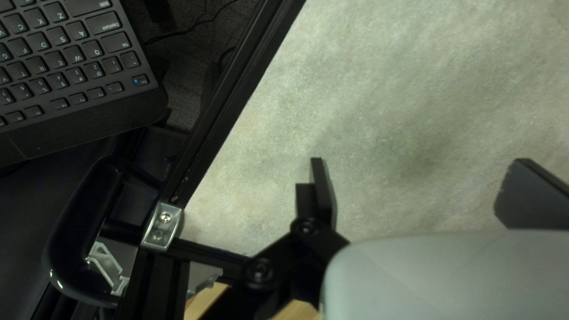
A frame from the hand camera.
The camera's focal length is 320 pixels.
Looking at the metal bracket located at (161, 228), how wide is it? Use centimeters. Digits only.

2.0

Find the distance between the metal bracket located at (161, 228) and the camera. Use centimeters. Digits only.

23.9

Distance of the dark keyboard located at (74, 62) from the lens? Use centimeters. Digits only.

31.6

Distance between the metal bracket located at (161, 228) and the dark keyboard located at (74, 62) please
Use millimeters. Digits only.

205

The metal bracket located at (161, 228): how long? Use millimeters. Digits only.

34

